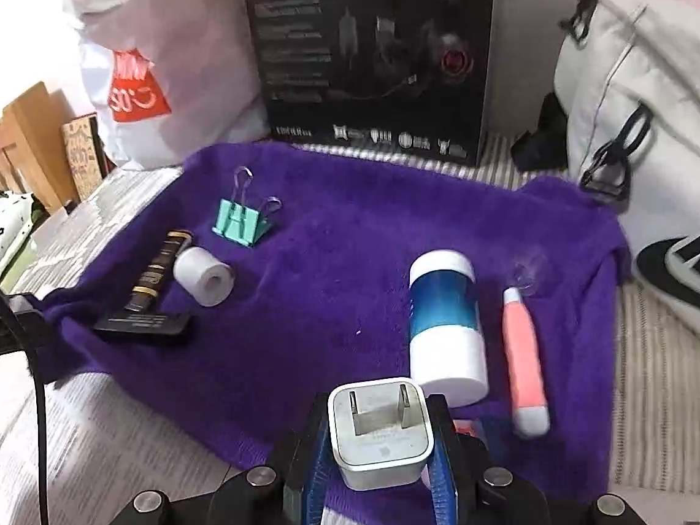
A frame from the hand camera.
1. If the robot turned its wrist camera as little as possible so that the pink tube seen at (530, 412) just slipped out of view, would it turn right or left?
left
2. If this photo were converted to a disparity image with closer points shown lighter, which would be darker, the white wall charger seen at (380, 421) or the pink tube seen at (530, 412)?
the pink tube
3. If this image had been mistakenly mirrored left-to-right, on which side of the pink tube seen at (530, 412) would the white wall charger seen at (380, 421) appear, right or left?
right
